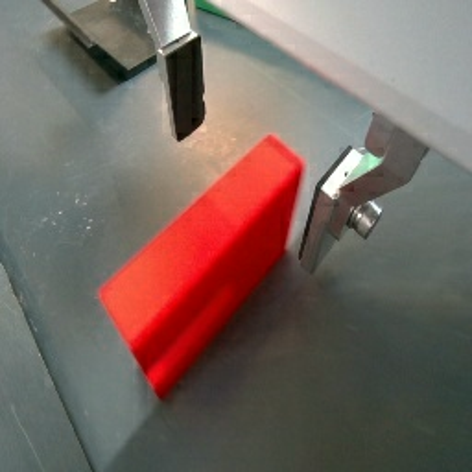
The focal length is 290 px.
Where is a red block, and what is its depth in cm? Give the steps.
Position in the image: (183, 288)
Edges: (129, 344), (299, 175)
Span in the image = √((299 - 129)² + (344 - 175)²) = 240 px
True span ≈ 9.4 cm
Distance from the camera = focal length · true span / span in the image = 290 · 9.4 / 240 = 11.4 cm
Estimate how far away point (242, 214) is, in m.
0.125
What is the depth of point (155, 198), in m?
0.211
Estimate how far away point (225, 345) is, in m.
0.142
